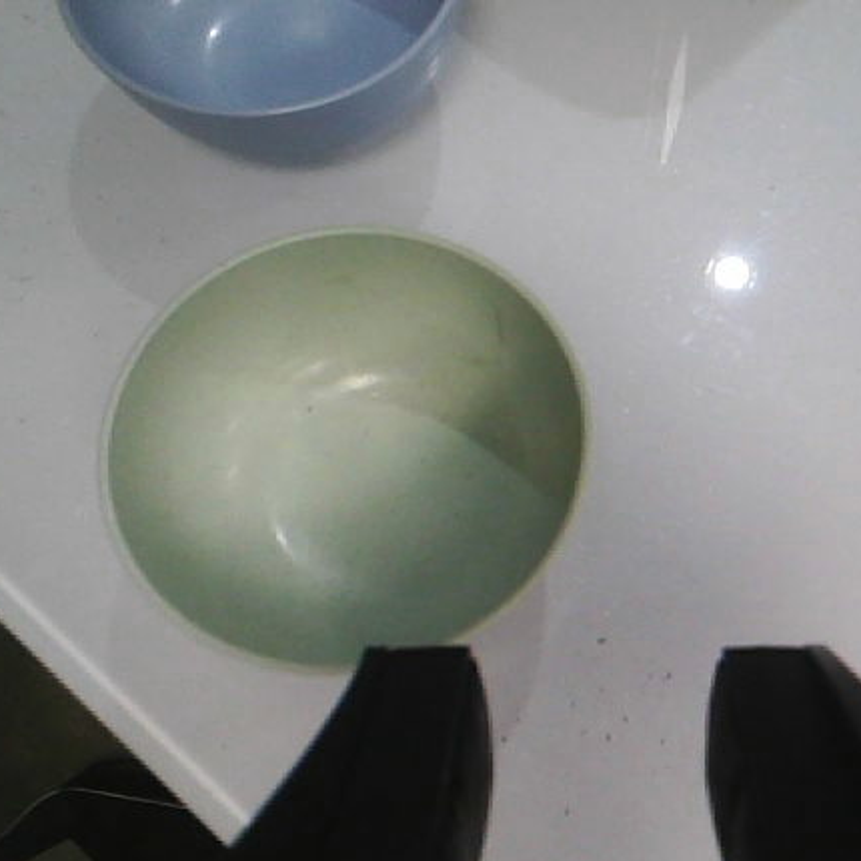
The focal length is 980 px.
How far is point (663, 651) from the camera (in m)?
0.315
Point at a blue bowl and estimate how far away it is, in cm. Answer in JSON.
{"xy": [297, 79], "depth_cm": 38.8}
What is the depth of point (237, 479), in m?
0.307
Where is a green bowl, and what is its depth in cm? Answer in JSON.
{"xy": [347, 425], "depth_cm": 32.2}
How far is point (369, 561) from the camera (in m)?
0.312
